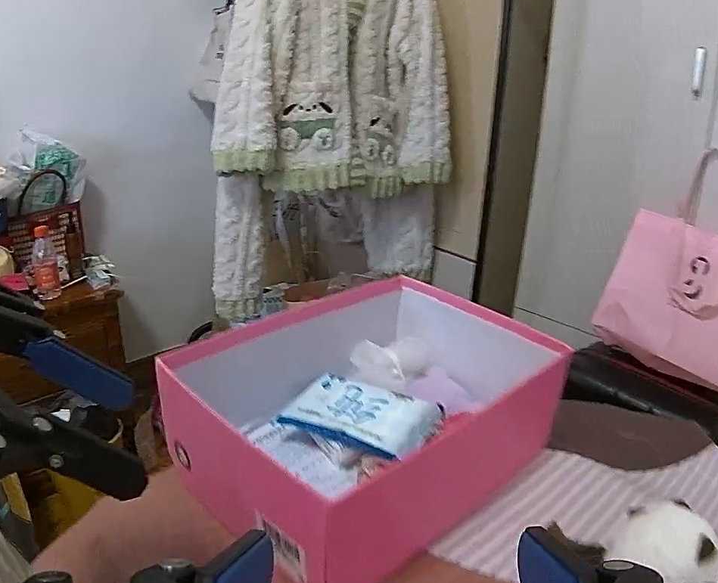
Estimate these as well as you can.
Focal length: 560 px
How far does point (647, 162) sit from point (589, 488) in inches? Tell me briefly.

~30.2 inches

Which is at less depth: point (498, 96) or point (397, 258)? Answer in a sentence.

That would be point (498, 96).

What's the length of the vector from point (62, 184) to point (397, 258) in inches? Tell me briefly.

roughly 36.3 inches

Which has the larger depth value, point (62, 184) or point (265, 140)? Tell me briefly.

Looks like point (62, 184).

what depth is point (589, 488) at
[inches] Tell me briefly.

17.8 inches, roughly.

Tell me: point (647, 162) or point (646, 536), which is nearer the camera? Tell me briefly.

Should be point (646, 536).

